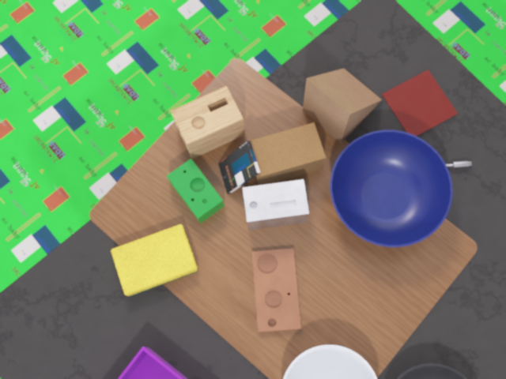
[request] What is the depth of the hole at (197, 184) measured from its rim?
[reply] 7 mm
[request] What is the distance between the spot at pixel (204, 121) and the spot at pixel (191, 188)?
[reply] 104 mm
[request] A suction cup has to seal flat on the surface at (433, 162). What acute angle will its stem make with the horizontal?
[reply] 27°
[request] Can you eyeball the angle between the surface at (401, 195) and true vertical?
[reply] 90°
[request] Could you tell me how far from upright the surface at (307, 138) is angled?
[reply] 90°
